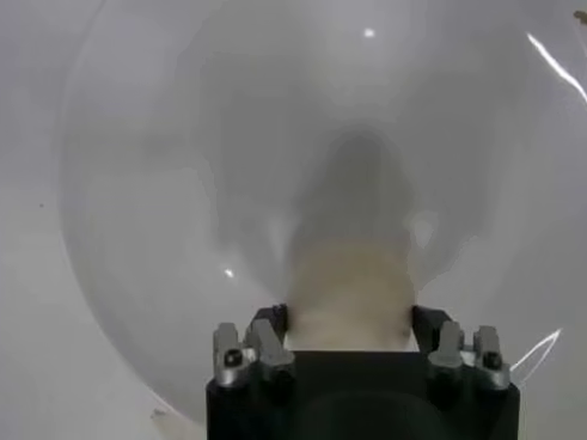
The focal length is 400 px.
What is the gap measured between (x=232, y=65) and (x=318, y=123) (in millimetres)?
58

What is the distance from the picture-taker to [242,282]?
0.788ft

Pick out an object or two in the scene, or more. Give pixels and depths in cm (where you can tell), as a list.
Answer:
- bun (349, 280)
- plate (160, 181): 23.3 cm

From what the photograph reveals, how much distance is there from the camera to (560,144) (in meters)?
0.24

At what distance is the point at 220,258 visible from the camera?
239 mm

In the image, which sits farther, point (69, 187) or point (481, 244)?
point (481, 244)

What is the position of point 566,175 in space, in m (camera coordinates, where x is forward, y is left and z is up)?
(0.239, -0.175, 0.029)

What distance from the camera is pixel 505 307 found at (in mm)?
246

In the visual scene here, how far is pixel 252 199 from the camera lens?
0.24m

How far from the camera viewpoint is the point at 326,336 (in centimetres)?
20.8

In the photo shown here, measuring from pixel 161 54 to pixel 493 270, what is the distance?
0.23 meters

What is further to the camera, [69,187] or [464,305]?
[464,305]

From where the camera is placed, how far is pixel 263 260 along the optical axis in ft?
0.79

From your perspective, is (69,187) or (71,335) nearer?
(69,187)

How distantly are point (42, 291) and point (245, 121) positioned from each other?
0.15 metres

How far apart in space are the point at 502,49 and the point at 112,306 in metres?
0.27

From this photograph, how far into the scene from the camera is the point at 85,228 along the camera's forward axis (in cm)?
22.4

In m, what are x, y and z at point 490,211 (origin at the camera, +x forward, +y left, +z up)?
(0.242, -0.126, 0.006)
